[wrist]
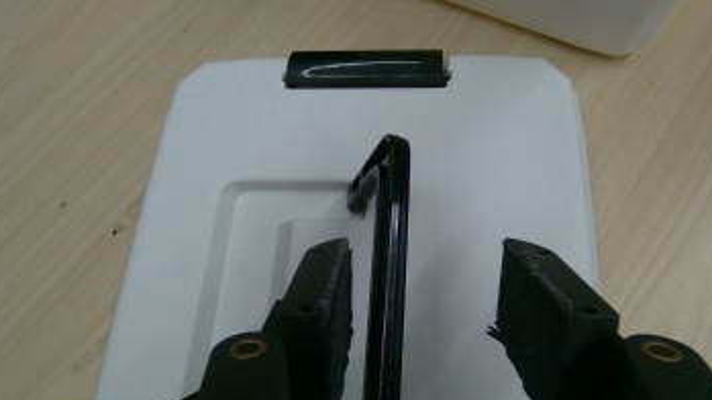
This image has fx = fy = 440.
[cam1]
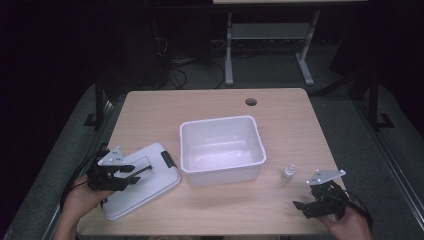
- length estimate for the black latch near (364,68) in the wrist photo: 0.068 m
